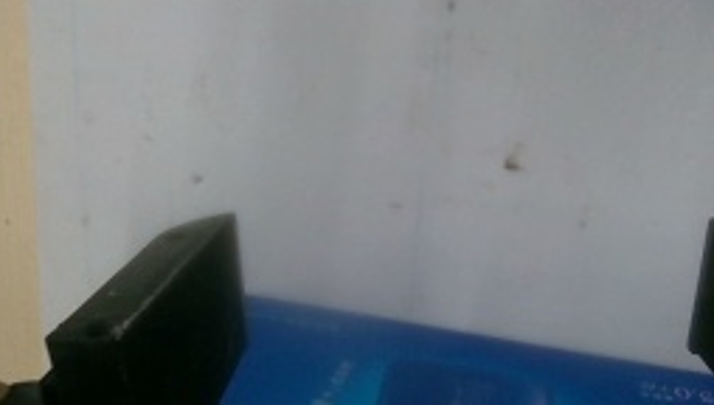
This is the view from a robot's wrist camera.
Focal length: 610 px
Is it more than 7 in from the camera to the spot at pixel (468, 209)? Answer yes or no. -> yes
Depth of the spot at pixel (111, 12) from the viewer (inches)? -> 12.2 in
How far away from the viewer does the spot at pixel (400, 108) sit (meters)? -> 0.285 m
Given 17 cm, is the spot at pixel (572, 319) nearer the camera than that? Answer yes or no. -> no
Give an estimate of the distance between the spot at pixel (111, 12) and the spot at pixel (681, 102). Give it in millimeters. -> 269 mm
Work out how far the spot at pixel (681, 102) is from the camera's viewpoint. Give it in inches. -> 10.1 in
